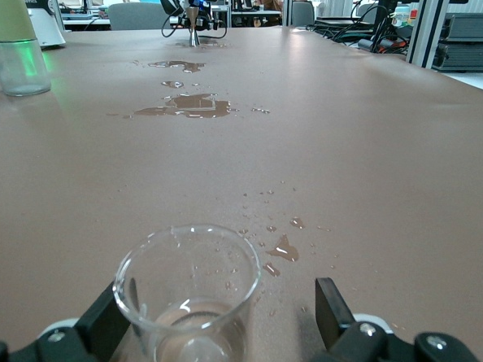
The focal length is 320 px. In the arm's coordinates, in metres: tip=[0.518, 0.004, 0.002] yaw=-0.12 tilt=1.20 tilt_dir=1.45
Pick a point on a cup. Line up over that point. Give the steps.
Cup: pixel (186, 284)
Going straight down, the gripper lands at: (225, 307)
Gap right in the picture ~ -0.023 m
Gap up in the picture ~ 0.011 m
Picture right, in the arm's axes = (cos(yaw), sin(yaw)) = (cos(-0.12), sin(-0.12)) = (0.993, -0.120)
Picture up, in the arm's axes = (-sin(yaw), cos(yaw)) = (0.120, 0.993)
Move = gap right * picture right + gap up * picture up = -0.023 * (0.993, -0.120) + 0.011 * (0.120, 0.993) = (-0.022, 0.014) m
Target = tip + move = (0.518, 0.004) + (-0.022, 0.014) = (0.496, 0.018) m
Length of the move = sqrt((-0.022)**2 + 0.014**2) = 0.026 m
Already lined up (within 0.02 m)? 0.026 >= 0.02, so no
